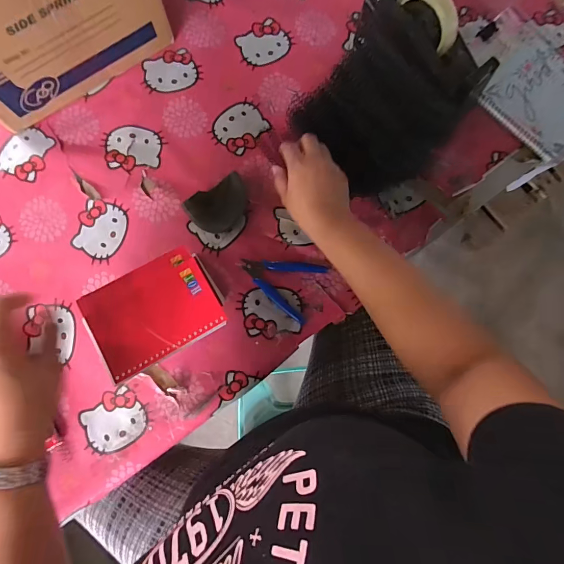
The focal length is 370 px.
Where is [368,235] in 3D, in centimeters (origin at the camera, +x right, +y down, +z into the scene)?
(9.7, -5.2, 41.2)

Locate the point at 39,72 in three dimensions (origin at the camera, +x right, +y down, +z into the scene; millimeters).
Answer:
(-322, -278, 485)

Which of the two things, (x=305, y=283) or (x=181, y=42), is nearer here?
(x=305, y=283)

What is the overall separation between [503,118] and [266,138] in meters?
0.363

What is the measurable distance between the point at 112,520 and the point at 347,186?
0.547 m

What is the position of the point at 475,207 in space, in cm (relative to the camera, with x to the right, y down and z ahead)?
(28.6, -11.1, 54.1)

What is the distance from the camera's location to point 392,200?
0.540 m

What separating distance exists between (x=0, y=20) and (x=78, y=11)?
3.39 inches

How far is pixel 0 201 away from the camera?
0.522 metres

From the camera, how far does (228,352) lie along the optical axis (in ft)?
1.631

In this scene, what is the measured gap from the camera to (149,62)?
0.568m

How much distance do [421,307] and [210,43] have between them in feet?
1.699

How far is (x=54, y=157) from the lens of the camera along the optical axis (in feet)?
1.754

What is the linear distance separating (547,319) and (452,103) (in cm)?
93.7

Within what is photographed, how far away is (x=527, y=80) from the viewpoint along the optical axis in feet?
1.848

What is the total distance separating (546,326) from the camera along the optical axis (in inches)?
45.48

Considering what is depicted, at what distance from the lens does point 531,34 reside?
1.892ft

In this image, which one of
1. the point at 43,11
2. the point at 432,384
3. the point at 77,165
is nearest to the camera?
the point at 432,384

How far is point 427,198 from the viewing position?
0.537m

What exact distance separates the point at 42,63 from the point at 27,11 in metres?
0.069

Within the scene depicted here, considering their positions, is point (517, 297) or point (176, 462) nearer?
point (176, 462)

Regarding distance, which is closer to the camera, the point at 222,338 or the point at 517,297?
the point at 222,338

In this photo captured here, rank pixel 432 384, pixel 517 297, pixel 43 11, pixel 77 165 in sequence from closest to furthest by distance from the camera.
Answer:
1. pixel 432 384
2. pixel 43 11
3. pixel 77 165
4. pixel 517 297
